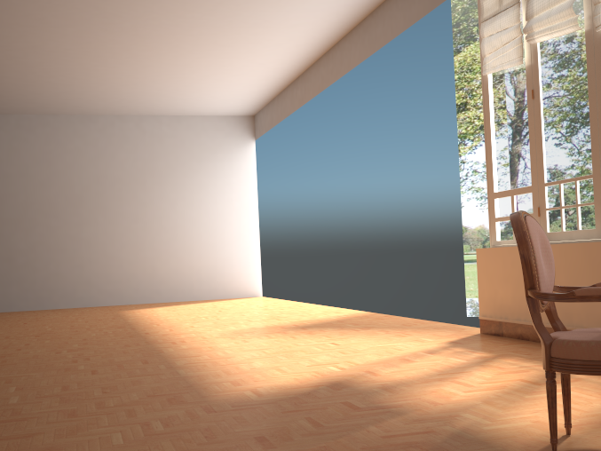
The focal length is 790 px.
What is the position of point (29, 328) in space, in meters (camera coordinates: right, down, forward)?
(-3.73, 1.42, 10.82)

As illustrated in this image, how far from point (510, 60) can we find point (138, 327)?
19.1 ft

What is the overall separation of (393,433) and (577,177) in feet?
11.5

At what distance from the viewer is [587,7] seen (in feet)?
19.6

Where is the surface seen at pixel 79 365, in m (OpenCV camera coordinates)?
(-1.80, 1.14, 6.40)

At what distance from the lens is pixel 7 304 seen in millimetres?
15878

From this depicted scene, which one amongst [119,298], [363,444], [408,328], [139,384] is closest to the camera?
[363,444]

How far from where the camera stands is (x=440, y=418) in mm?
3657

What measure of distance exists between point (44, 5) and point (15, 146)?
278 inches

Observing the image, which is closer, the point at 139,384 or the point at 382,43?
the point at 139,384

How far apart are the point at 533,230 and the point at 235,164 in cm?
1446

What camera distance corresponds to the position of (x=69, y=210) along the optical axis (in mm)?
16299

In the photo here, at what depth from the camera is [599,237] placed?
5891 millimetres

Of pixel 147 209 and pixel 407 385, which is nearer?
pixel 407 385

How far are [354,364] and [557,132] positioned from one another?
254cm

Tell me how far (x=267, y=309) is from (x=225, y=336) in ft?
14.5

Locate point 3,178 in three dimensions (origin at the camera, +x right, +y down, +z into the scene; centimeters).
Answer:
(-602, -94, 1599)

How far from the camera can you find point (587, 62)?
19.6ft

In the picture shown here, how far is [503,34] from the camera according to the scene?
7.01 m

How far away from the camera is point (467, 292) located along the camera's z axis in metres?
13.6

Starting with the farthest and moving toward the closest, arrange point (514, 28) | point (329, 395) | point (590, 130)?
point (514, 28) → point (590, 130) → point (329, 395)

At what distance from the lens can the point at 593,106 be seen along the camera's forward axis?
593 centimetres

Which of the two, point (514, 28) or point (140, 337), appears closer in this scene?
point (514, 28)
